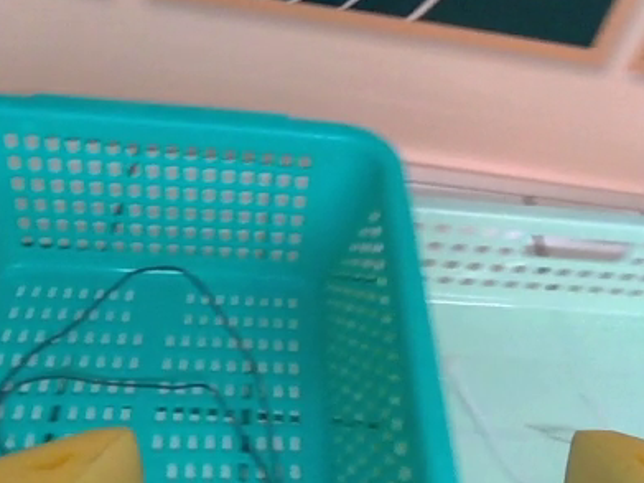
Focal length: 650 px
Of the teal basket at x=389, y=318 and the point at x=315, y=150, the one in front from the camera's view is the teal basket at x=389, y=318.
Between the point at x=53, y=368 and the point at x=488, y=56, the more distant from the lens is the point at x=488, y=56.
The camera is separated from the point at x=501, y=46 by 45.0 cm.
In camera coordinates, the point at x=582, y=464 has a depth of 8.8 cm.
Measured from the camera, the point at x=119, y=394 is 35.6 cm away.
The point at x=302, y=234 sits 40.1 cm from the camera.
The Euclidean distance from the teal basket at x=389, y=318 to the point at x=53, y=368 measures 18.9 cm.
